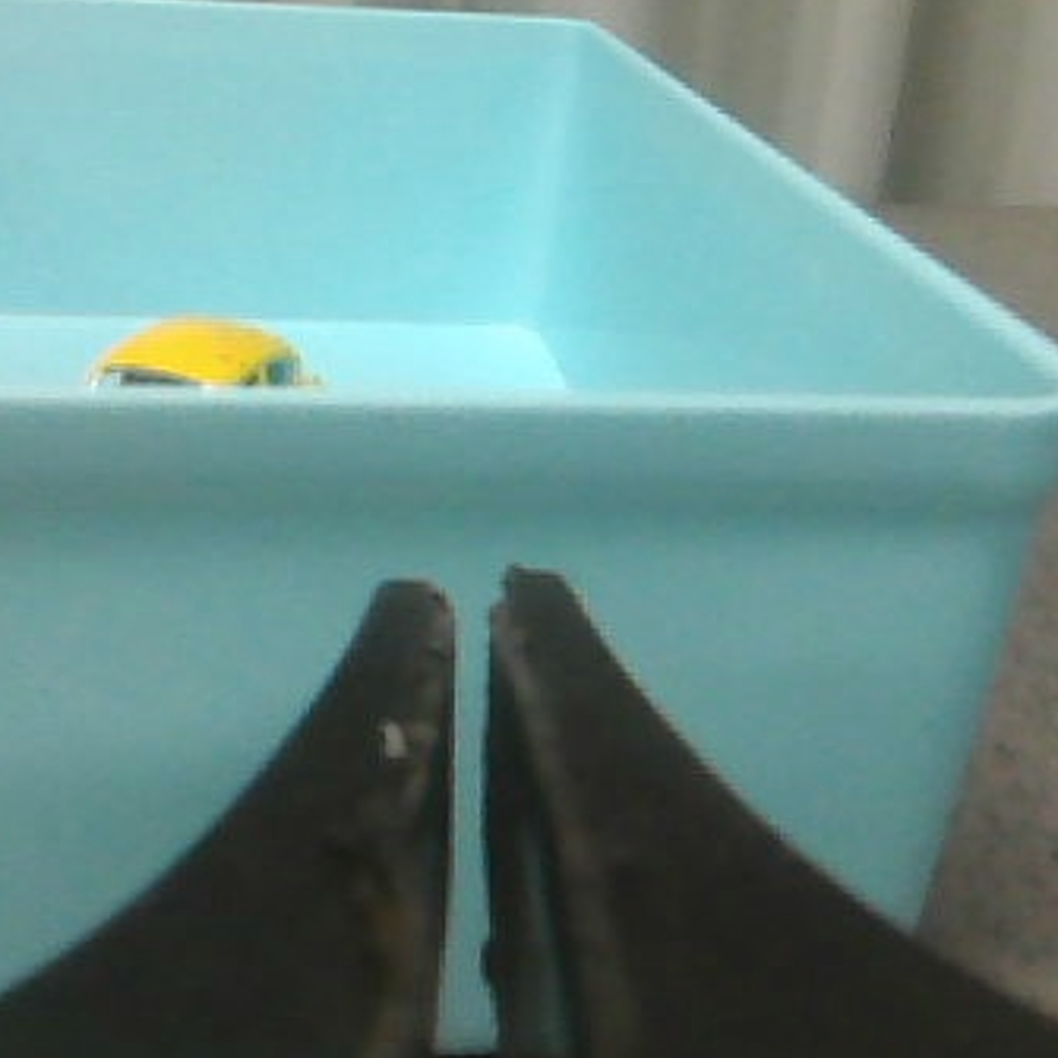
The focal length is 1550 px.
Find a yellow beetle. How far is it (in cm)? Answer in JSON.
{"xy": [203, 364], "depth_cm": 34.9}
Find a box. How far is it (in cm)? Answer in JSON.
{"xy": [247, 705], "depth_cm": 19.3}
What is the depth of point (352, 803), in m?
0.08
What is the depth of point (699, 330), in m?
0.35
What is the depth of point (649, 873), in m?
0.07
